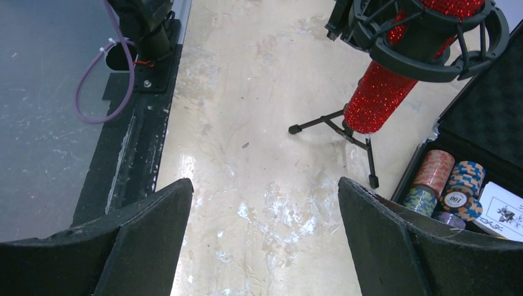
I want to know the distance between the gripper fingertips and the stand at (293, 129).
A: 32cm B: 16cm C: 66cm
Answer:
A: 32cm
